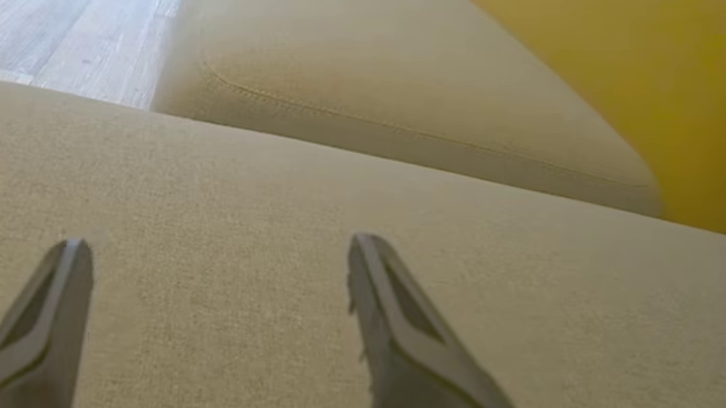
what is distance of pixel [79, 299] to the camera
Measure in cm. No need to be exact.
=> 9 centimeters
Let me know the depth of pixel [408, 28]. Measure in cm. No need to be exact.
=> 94 centimeters
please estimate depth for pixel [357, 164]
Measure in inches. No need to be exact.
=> 19 inches
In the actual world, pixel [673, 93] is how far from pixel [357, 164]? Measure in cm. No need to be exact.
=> 58 centimeters
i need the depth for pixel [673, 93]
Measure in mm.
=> 897 millimeters
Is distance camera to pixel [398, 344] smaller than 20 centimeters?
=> Yep
